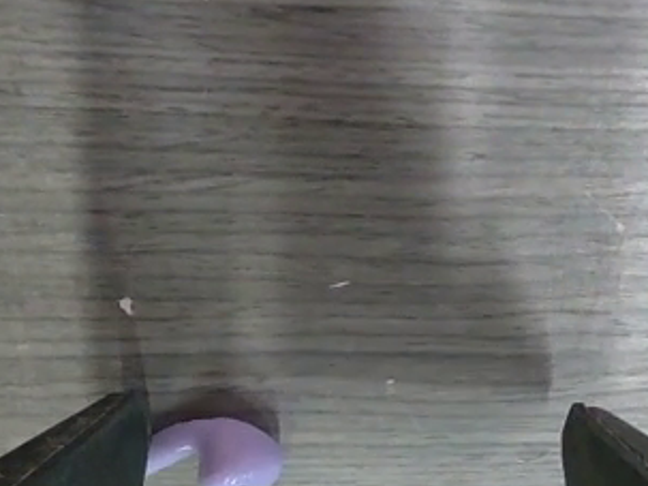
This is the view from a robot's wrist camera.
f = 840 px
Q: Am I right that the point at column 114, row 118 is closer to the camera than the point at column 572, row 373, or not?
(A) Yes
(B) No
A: (A)
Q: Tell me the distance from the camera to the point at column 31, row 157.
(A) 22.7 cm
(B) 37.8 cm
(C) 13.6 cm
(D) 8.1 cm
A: (C)
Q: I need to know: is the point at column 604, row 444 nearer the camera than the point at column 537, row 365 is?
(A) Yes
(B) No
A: (A)
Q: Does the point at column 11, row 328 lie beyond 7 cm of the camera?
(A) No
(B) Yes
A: (B)
